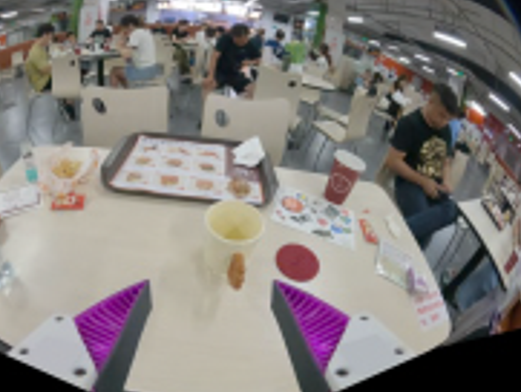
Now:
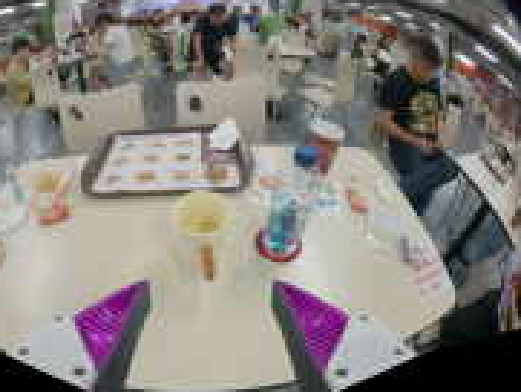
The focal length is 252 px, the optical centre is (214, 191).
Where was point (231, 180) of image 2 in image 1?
[254, 196]
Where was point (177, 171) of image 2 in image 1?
[200, 179]
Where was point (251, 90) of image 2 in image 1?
[276, 113]
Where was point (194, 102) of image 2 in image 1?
[220, 116]
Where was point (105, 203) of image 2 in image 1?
[124, 199]
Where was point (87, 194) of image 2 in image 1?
[106, 187]
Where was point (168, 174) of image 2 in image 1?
[191, 181]
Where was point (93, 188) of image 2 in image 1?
[113, 183]
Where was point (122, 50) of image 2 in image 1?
[145, 54]
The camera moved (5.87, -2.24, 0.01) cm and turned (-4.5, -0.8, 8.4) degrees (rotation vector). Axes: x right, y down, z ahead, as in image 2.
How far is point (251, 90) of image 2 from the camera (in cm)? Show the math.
Match in image 1: (276, 113)
Lens distortion: too large to triangulate
Estimated depth ≈ 87.0 cm
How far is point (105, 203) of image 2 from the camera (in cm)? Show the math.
Match in image 1: (124, 199)
Lens distortion: too large to triangulate
Estimated depth ≈ 53.5 cm
